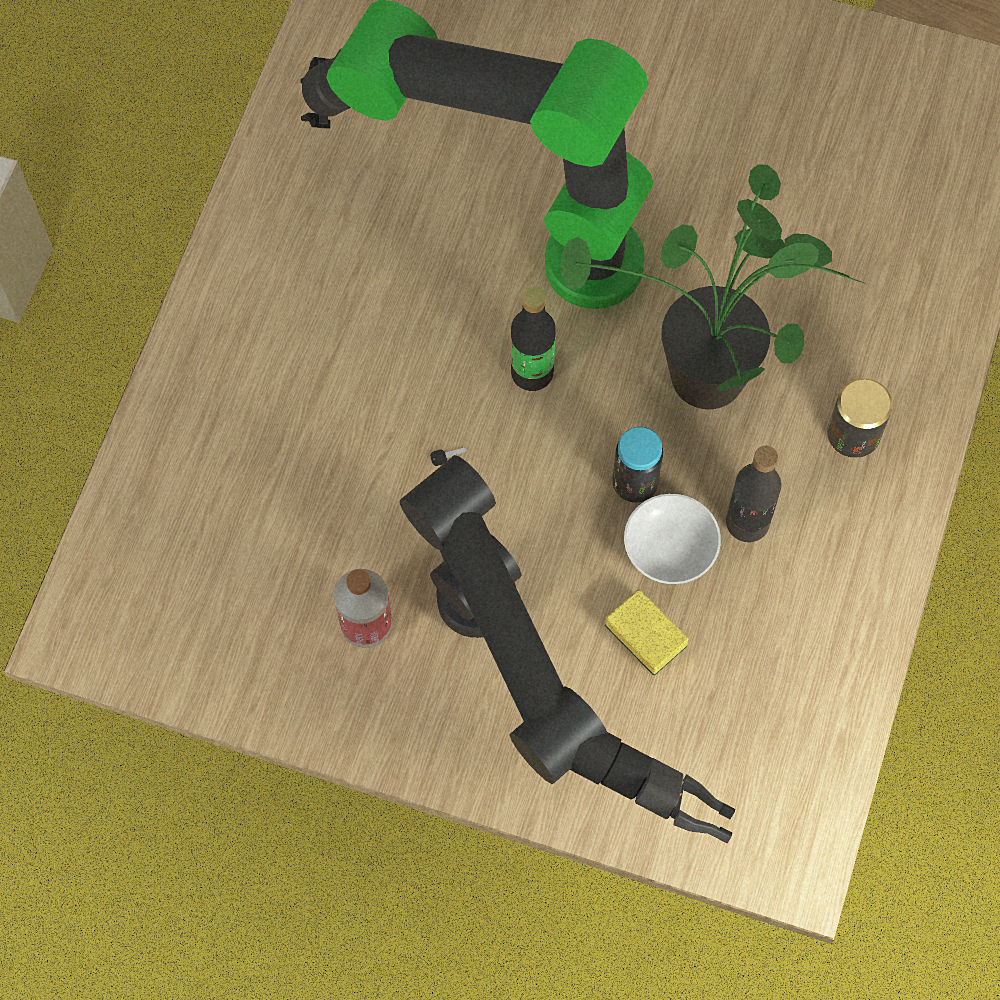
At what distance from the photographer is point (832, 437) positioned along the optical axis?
3.032 meters

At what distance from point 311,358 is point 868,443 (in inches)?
30.85

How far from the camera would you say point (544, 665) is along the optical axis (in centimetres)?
267.6

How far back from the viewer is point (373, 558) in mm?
2998

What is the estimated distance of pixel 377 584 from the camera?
2838mm

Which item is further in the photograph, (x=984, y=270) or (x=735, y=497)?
(x=984, y=270)

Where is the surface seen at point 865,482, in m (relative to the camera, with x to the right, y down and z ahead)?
(0.503, -0.024, 3.036)

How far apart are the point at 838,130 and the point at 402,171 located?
64.3cm

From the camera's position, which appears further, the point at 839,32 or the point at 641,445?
the point at 839,32

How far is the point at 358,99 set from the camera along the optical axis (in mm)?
2944

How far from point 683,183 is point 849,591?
0.661 metres

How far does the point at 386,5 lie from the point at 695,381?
2.116ft

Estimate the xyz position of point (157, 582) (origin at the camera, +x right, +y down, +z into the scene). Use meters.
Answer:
(-0.463, 0.112, 2.986)

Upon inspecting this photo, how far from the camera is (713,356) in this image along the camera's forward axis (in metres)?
2.961

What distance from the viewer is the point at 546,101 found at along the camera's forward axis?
273.6 cm

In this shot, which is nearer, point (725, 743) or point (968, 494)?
point (725, 743)

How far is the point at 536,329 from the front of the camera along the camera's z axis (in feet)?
9.627
